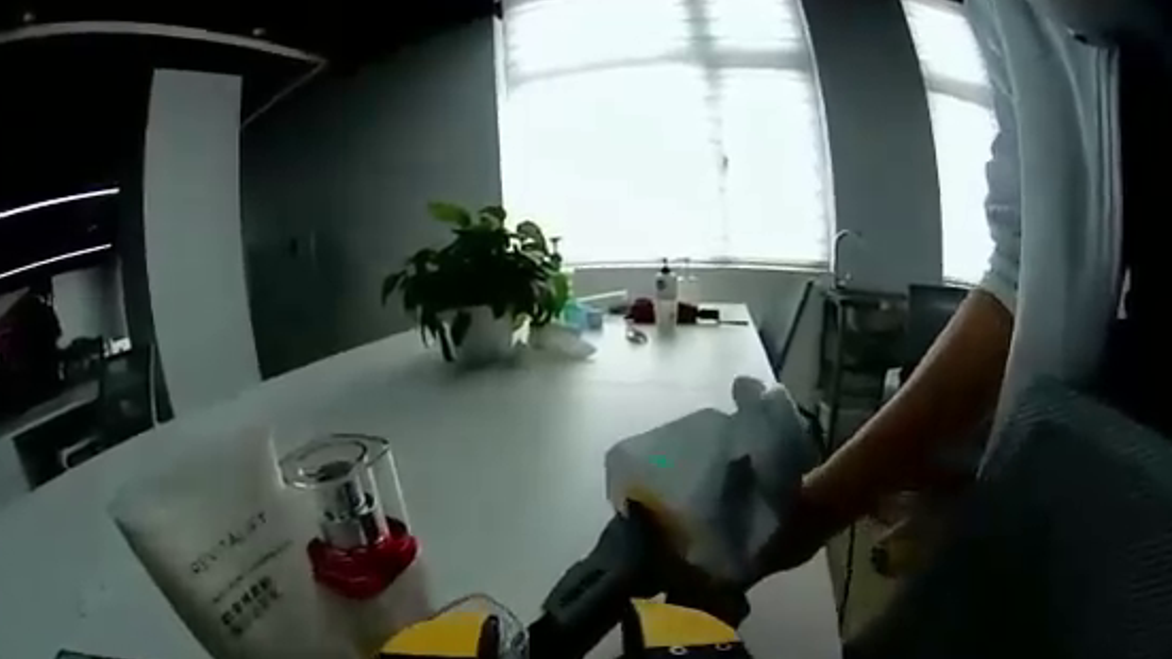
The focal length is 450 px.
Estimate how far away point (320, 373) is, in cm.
101.5
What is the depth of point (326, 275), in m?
2.87
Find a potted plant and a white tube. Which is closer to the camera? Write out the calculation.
Potted plant: pixel (473, 288), depth ≈ 88.8 cm
White tube: pixel (209, 526), depth ≈ 9.5 cm
Depths: 9.5 < 88.8
Closer: white tube
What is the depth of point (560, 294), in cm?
102.4
